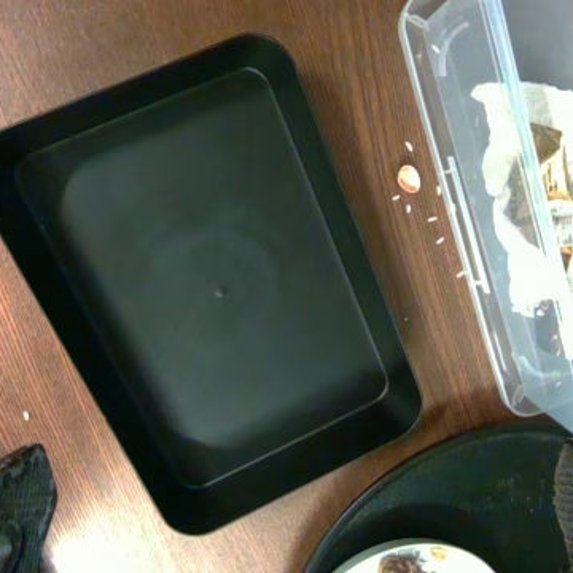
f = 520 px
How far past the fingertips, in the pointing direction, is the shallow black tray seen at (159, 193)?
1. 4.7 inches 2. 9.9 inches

2

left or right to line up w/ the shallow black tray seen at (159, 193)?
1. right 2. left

2

